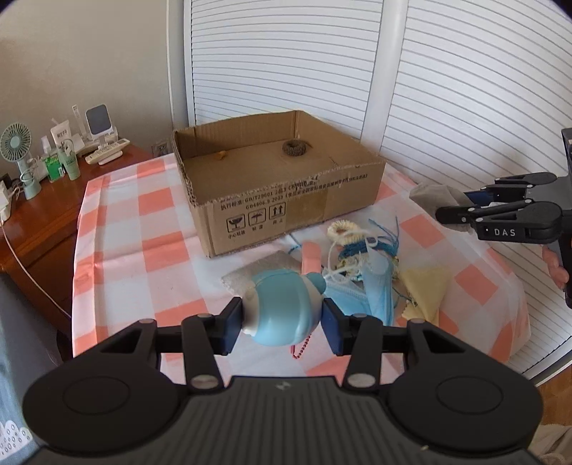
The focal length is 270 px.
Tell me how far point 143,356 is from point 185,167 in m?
0.409

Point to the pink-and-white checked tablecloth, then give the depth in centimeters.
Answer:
(118, 229), 32.4 centimeters

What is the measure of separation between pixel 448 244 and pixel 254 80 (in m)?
0.687

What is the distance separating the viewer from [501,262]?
0.315 m

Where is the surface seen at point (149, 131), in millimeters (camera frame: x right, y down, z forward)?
(-536, -435, 904)

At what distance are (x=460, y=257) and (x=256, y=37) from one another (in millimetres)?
741

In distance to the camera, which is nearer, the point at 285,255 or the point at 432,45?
the point at 285,255

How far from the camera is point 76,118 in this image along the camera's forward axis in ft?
1.834

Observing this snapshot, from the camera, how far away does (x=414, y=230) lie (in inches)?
13.89

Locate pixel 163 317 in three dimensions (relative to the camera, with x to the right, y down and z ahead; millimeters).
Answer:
(-122, 78, 243)

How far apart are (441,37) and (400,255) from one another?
0.420 m

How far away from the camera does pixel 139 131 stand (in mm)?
872

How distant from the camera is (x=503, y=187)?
0.219 m

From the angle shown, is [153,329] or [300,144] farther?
[300,144]

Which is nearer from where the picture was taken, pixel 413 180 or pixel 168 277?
pixel 168 277

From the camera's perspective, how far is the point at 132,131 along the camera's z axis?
846 millimetres

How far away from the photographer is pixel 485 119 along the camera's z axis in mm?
354

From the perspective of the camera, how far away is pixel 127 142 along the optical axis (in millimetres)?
611
